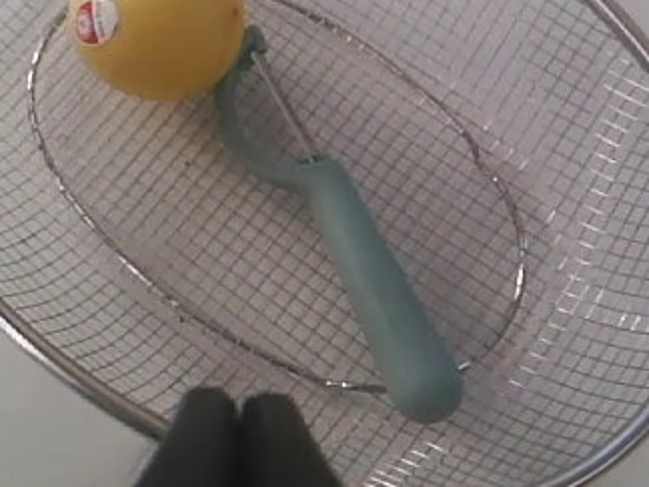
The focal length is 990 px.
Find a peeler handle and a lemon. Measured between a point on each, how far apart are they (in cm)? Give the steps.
Peeler handle: at (415, 361), depth ~ 32.5 cm
Lemon: at (157, 9), depth ~ 32.1 cm
Difference across the image ~ 14.3 cm
Depth difference = 32.5 - 32.1 = 0.4 cm
Total distance = sqrt(difference across the image**2 + depth difference**2) = sqrt(14.3**2 + 0.4**2) = 14.3 cm
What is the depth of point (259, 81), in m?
0.39
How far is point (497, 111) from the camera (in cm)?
37.1
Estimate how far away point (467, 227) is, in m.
0.36
